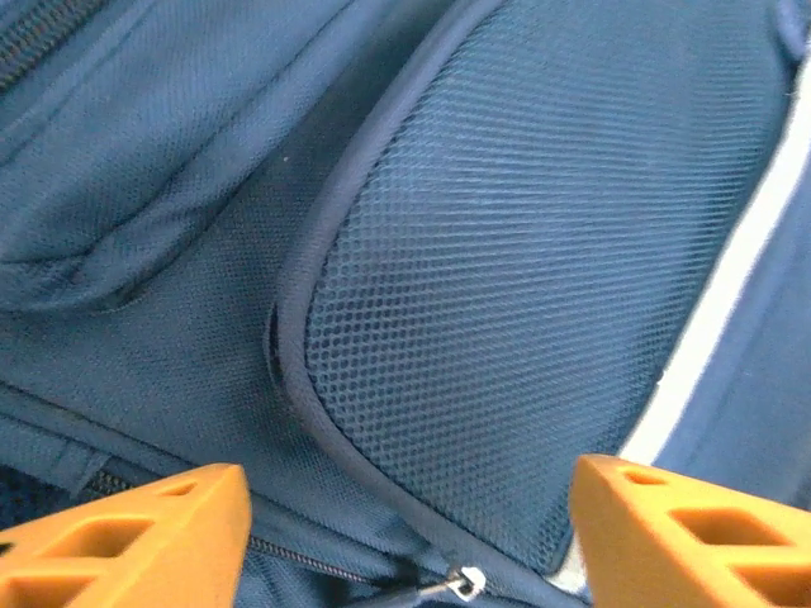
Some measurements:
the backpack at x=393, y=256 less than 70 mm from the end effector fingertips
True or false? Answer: true
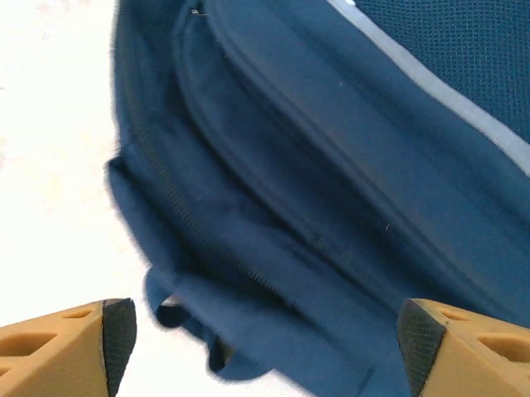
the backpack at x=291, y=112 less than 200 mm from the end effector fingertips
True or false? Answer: true
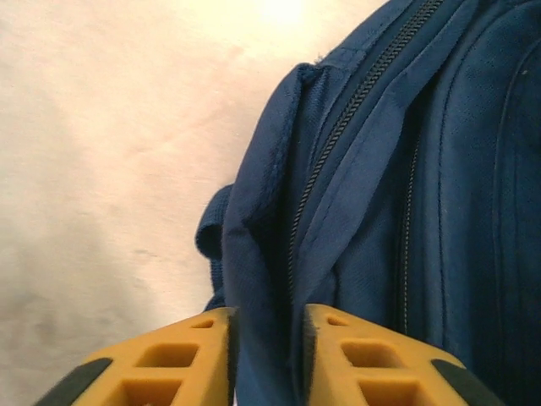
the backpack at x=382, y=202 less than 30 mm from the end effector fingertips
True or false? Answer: false
